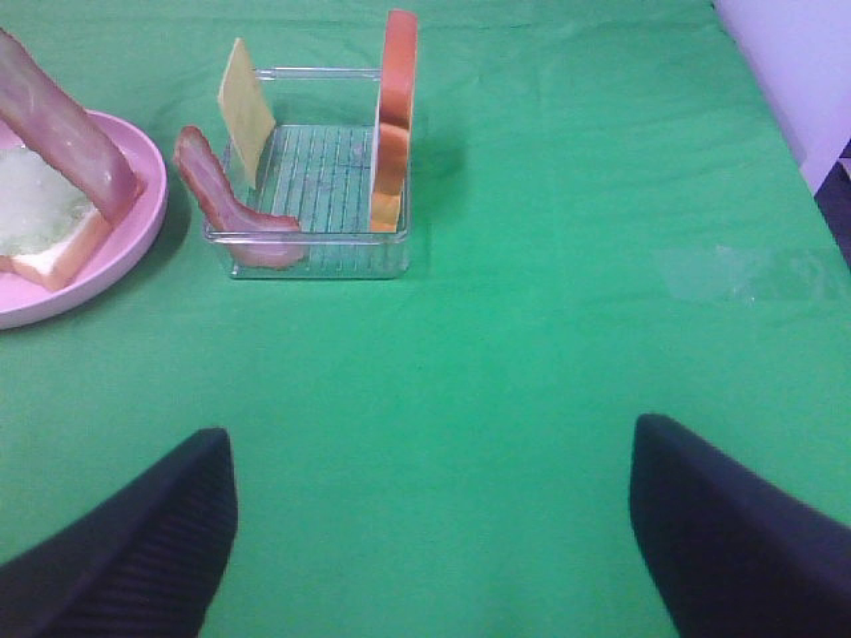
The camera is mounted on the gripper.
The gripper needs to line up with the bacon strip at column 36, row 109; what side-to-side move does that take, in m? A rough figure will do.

Left by 0.23 meters

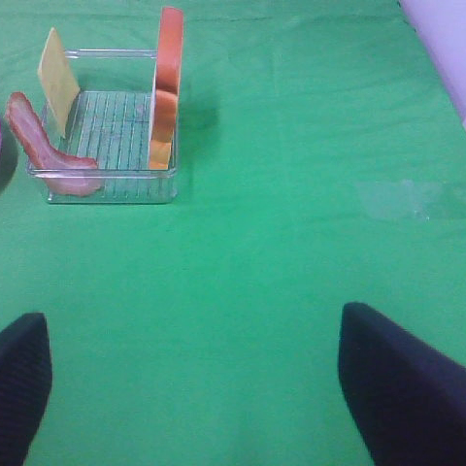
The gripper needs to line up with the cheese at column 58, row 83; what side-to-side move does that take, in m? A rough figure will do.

Left by 0.13 meters

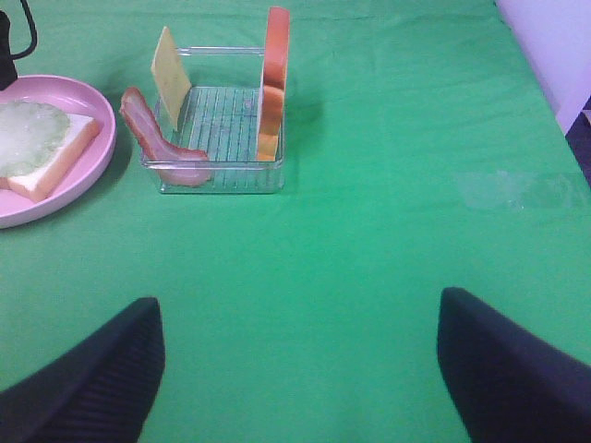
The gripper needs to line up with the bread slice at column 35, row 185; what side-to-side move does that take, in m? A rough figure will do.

Left by 0.24 meters

